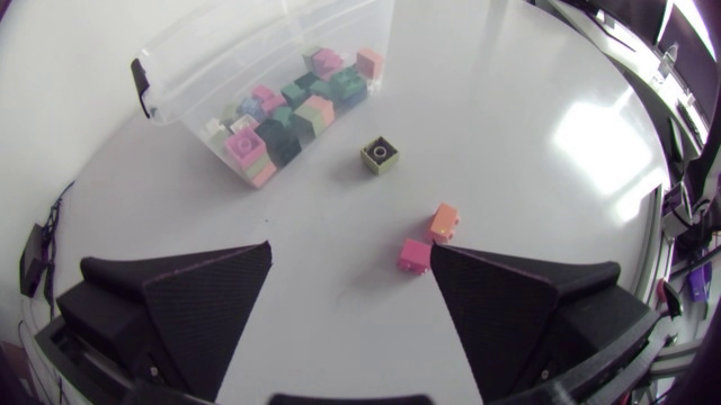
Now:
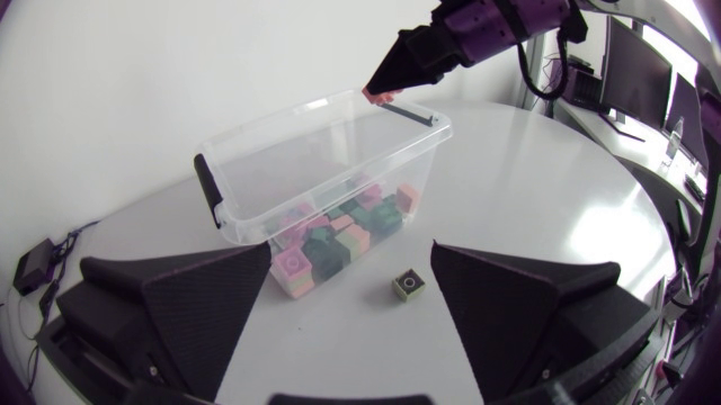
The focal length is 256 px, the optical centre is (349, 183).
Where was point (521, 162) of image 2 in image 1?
[499, 37]
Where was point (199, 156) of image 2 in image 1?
[135, 61]
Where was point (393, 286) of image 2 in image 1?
[363, 157]
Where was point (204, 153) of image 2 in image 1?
[140, 57]
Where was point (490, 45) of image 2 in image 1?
out of view
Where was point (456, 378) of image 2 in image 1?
hidden
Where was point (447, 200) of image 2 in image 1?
[419, 69]
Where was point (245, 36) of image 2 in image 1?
out of view
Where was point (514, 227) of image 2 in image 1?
[496, 98]
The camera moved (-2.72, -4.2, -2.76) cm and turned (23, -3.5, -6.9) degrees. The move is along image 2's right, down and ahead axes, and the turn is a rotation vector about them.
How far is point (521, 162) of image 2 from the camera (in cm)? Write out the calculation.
In image 1: (499, 37)
Lens distortion: too large to triangulate
Depth ~ 51.9 cm
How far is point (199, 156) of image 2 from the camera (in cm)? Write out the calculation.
In image 1: (135, 61)
Lens distortion: too large to triangulate
Depth ~ 24.9 cm
